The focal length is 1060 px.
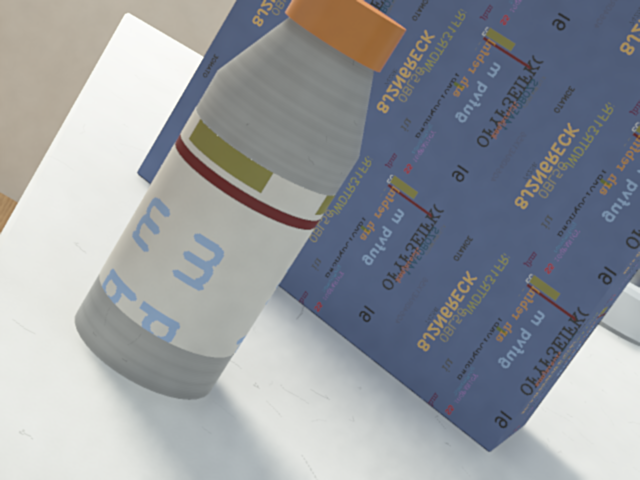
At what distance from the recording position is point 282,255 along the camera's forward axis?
28.7 centimetres

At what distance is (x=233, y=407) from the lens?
12.20 inches

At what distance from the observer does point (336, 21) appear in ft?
0.885

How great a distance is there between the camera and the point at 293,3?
278 mm

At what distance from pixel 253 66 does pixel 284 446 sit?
109 millimetres

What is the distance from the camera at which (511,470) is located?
396mm

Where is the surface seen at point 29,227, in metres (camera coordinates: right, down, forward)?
(-0.093, -0.004, 0.342)

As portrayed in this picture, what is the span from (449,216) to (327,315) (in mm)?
64

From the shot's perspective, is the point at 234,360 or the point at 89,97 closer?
the point at 234,360

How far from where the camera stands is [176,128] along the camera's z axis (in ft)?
1.477

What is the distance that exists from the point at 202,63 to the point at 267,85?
0.181 meters

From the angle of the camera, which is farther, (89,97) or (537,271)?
(89,97)

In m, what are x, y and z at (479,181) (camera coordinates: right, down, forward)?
(0.060, -0.022, 0.399)

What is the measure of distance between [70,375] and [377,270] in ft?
0.552

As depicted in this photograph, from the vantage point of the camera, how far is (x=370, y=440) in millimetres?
345

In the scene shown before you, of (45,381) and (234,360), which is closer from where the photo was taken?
(45,381)

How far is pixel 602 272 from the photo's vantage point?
38.1 centimetres

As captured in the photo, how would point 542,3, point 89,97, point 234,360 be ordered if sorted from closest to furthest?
point 234,360 < point 542,3 < point 89,97

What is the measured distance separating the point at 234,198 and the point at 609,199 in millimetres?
164

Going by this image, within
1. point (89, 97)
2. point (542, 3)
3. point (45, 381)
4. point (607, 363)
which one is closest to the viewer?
point (45, 381)

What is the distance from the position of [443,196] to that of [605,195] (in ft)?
0.197

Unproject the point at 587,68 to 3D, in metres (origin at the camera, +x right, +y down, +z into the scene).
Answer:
(0.096, -0.062, 0.382)

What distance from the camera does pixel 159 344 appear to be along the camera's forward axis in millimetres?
285
